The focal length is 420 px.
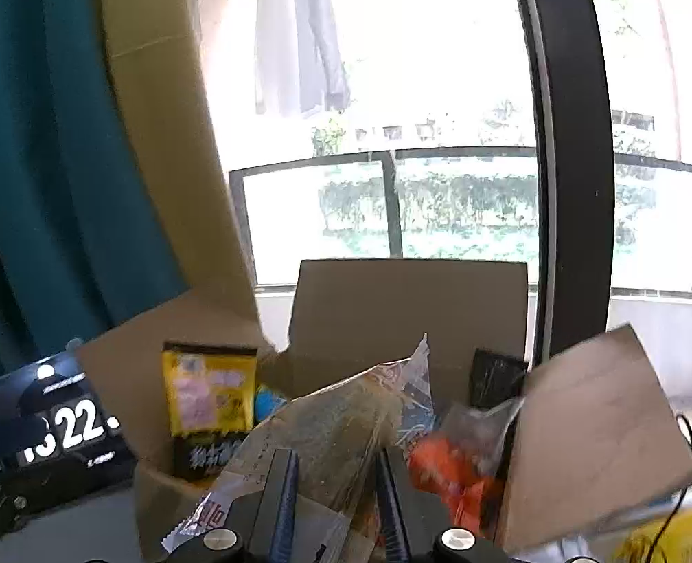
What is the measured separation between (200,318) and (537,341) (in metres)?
0.37

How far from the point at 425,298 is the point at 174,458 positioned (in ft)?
0.93

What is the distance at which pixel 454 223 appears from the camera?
5.860 feet

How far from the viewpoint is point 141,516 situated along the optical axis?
10.32 inches

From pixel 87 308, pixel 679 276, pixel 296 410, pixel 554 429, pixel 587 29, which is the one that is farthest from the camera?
pixel 679 276

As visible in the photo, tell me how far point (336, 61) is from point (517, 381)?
0.95 meters

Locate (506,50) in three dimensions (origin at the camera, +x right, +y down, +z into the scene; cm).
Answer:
(67.6, -101.5, 153.4)

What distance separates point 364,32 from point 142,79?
5.206 ft

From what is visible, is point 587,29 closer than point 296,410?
No

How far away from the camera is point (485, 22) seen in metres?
1.50

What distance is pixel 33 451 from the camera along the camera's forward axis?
375 mm

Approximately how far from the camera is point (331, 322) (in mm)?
461

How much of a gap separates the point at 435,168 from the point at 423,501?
176.2cm

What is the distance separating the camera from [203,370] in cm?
35.2

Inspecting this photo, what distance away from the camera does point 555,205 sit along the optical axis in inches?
14.63

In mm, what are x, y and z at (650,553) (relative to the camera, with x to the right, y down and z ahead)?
(213, 173, 187)

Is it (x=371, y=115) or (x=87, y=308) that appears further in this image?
(x=371, y=115)

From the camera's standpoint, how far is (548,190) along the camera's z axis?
1.293ft

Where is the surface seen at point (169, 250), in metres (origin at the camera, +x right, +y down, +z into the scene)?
(-0.189, -0.038, 0.430)

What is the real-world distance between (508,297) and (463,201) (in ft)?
4.72

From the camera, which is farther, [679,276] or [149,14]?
[679,276]

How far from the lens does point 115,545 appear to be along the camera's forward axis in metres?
0.32

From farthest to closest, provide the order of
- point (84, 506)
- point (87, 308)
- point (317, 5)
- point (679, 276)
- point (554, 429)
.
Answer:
point (679, 276)
point (317, 5)
point (87, 308)
point (84, 506)
point (554, 429)
